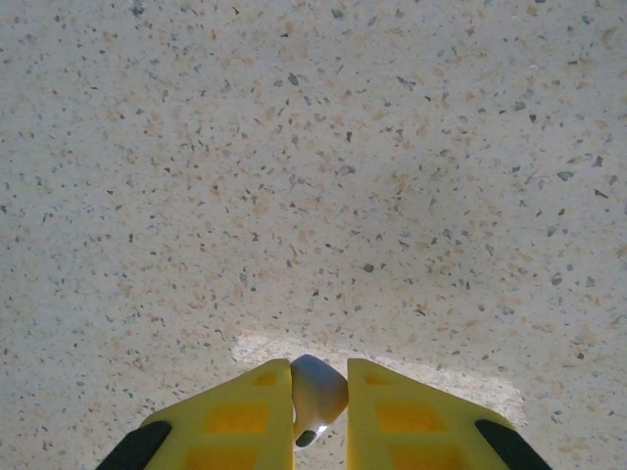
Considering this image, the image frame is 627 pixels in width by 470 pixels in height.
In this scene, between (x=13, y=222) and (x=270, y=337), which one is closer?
(x=270, y=337)

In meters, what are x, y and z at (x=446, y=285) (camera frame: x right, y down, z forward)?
(0.047, 0.017, 0.136)

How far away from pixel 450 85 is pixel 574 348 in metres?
0.098

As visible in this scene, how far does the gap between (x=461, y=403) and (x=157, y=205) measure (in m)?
0.139

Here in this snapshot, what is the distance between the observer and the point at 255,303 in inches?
6.16

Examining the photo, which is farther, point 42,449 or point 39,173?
point 42,449

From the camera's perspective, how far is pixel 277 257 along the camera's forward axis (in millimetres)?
151

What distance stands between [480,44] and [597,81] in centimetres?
3.7

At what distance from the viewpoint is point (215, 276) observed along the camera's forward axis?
0.159 metres

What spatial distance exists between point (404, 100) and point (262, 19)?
6.0cm

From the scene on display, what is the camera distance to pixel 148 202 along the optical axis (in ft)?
0.534

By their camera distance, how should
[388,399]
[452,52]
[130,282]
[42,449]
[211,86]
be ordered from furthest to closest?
1. [42,449]
2. [130,282]
3. [211,86]
4. [452,52]
5. [388,399]

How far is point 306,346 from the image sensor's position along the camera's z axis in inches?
6.04

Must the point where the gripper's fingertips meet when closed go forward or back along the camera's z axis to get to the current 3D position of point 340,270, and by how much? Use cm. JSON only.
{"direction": "forward", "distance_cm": 5.2}

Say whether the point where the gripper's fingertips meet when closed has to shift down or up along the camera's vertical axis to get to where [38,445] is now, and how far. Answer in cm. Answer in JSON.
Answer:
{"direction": "down", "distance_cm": 7.4}

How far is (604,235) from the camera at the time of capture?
12.1cm

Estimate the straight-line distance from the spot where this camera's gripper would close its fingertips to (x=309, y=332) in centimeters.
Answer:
5.9

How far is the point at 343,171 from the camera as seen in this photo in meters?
0.140

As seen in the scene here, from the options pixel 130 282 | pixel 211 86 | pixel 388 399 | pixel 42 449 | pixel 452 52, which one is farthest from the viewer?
pixel 42 449

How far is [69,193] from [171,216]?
0.178ft

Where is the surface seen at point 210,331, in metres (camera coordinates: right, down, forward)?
(-0.045, 0.040, 0.164)

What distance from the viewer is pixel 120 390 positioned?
0.181 m

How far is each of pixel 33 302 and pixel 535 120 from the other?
230mm

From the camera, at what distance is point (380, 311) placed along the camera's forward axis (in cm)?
14.4

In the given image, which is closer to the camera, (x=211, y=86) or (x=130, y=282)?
(x=211, y=86)

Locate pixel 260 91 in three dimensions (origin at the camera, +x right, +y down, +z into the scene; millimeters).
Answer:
(-21, -55, 143)

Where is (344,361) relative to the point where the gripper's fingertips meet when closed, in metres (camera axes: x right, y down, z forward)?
(0.010, 0.014, 0.057)
